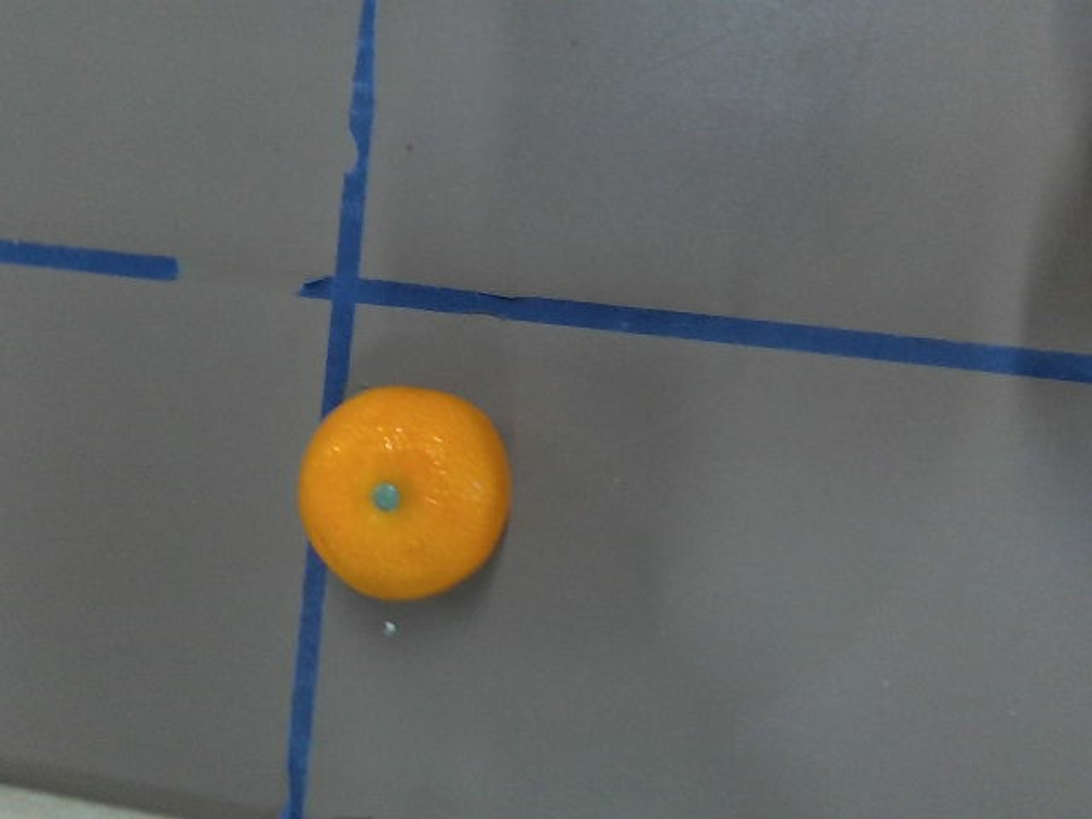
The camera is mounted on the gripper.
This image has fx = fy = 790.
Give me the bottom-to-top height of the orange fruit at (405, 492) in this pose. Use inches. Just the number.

2.2

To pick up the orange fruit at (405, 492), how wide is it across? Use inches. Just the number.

2.8

